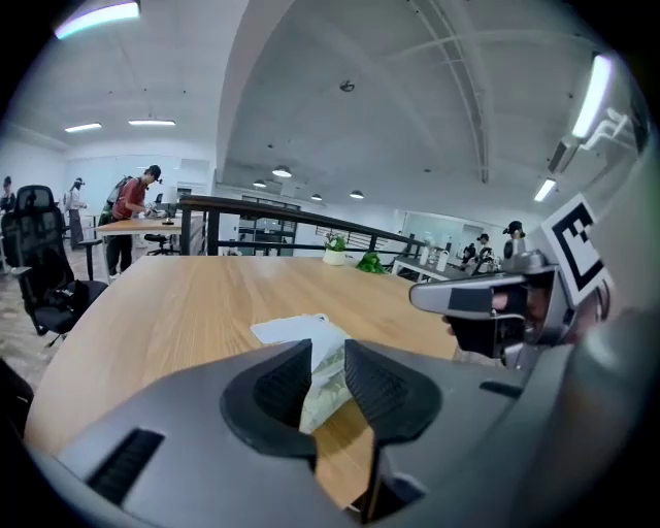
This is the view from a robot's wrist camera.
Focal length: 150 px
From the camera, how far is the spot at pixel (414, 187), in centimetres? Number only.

445.3

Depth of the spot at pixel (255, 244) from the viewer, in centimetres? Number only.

96.6

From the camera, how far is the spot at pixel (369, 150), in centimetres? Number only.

382.7

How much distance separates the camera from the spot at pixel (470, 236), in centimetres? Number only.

377.8

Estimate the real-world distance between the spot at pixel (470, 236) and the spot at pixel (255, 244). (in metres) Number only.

5.637

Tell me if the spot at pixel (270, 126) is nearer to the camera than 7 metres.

yes

